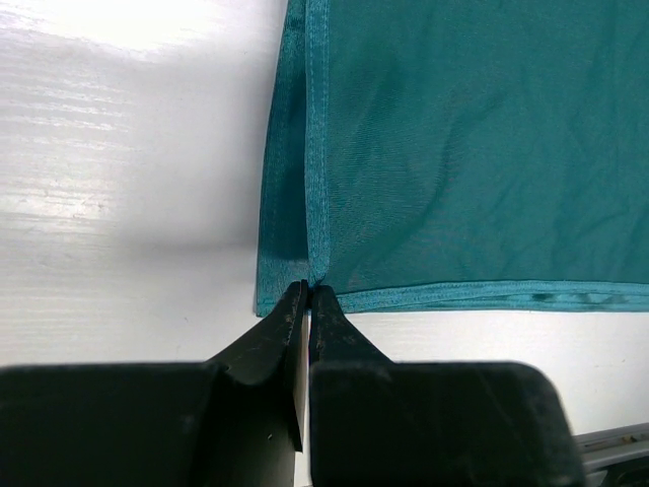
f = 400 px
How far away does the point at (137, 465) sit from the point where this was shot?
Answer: 1.1 inches
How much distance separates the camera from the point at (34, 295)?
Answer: 6.0 inches
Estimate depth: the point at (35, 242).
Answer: 5.8 inches
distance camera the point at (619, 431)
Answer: 14.2 inches
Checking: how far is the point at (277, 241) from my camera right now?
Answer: 6.8 inches
